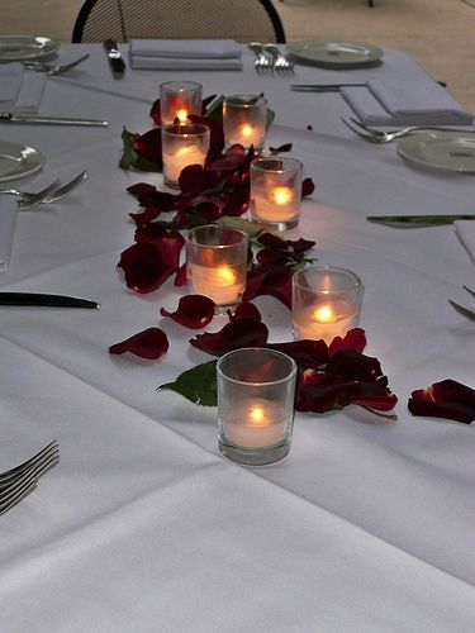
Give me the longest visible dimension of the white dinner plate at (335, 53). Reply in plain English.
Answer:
The span of the white dinner plate at (335, 53) along its longest direction is 0.16 m.
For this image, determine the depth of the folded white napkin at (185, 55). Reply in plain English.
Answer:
From the lens, the folded white napkin at (185, 55) is about 2.65 m away.
